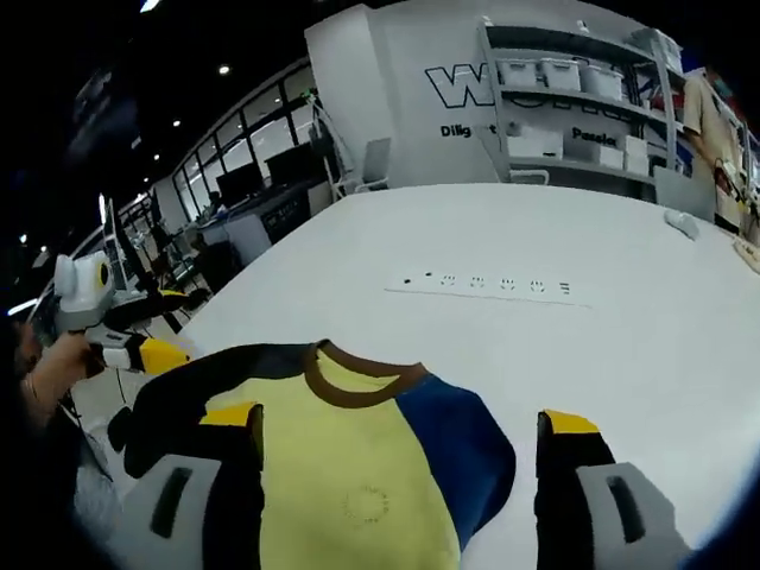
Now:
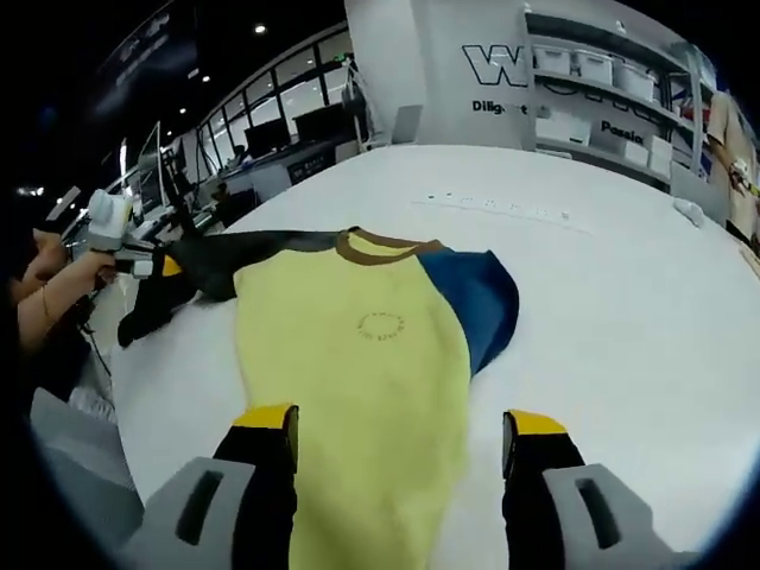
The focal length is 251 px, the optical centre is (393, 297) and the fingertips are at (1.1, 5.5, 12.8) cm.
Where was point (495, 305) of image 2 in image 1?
[487, 474]
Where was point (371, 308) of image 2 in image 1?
[352, 476]
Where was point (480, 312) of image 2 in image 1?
[470, 486]
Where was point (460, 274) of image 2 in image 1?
[445, 428]
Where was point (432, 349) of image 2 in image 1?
[420, 539]
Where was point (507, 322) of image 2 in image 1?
[501, 488]
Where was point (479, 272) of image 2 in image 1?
[466, 426]
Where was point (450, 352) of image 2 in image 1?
[440, 545]
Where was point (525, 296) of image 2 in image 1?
[523, 442]
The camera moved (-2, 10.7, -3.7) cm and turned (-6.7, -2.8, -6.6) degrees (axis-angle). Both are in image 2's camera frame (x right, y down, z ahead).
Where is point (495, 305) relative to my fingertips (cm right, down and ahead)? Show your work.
In image 1: (487, 474)
Lens distortion: too large to triangulate
Depth ≈ 18.0 cm
Right of the camera ≈ 7.8 cm
Down from the camera ≈ 0.7 cm
From the fingertips = (right, down, depth) - fingertips = (7.8, 0.7, 18.0) - (1.1, 5.5, 12.8) = (6.7, -4.8, 5.2) cm
Would the fingertips close on that exact spot? no
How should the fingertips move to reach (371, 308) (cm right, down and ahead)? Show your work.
In image 1: (352, 476)
Lens distortion: too large to triangulate
Depth ≈ 22.0 cm
Right of the camera = (x - centre x) · depth / focal length = (371 - 393) · 22.0 / 251 = -1.9 cm
Down from the camera = (y - centre y) · depth / focal length = (308 - 297) · 22.0 / 251 = 1.0 cm
From the fingertips = (right, down, depth) - fingertips = (-1.9, 1.0, 22.0) - (1.1, 5.5, 12.8) = (-3.0, -4.5, 9.2) cm
Would the fingertips close on that exact spot? no
